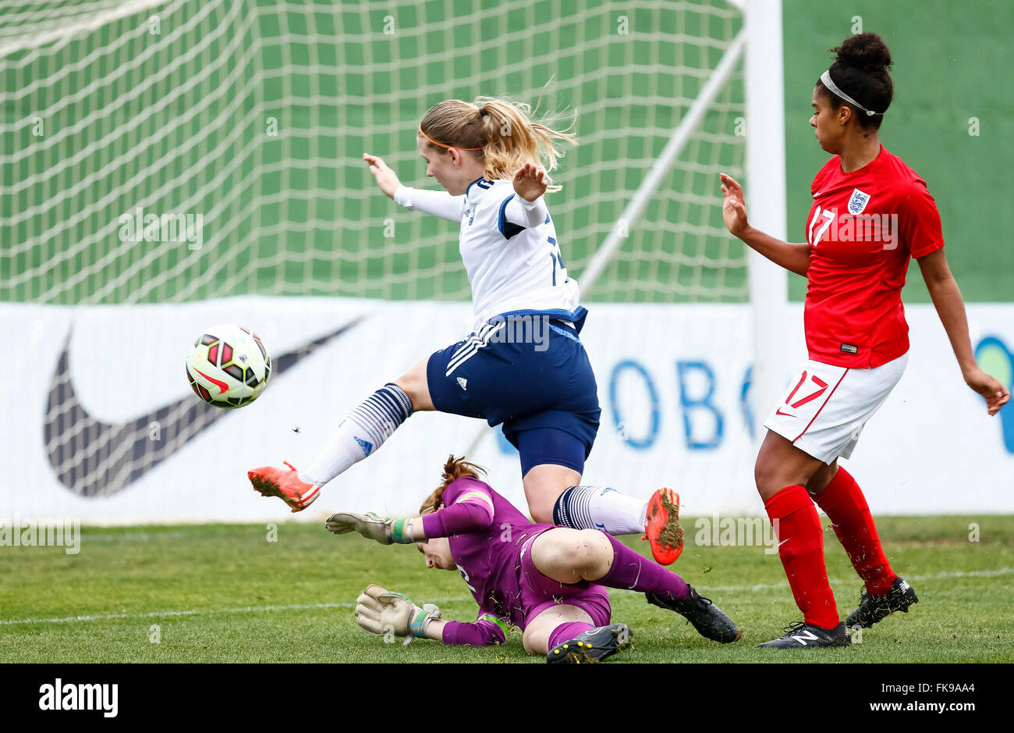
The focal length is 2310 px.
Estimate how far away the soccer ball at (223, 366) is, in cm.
829.7
